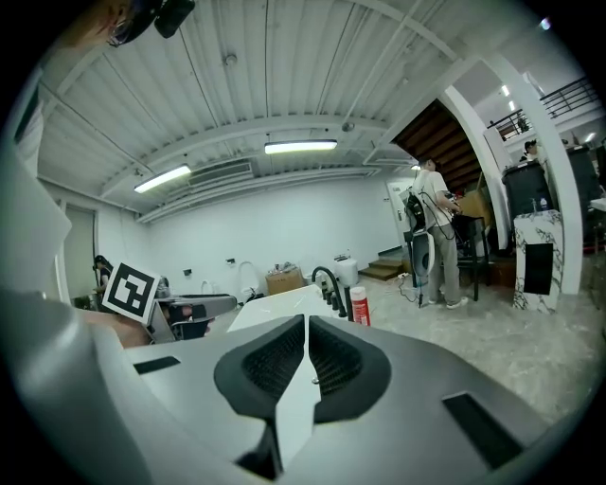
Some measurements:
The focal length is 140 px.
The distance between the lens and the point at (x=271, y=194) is 392.1 centimeters.
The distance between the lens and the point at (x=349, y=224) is 420.7 centimeters.
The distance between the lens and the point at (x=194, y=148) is 198.9 centimeters.
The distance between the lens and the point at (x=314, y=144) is 258.5 centimeters.
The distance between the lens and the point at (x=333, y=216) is 414.1 centimeters.
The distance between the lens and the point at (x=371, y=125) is 252.0 centimeters.
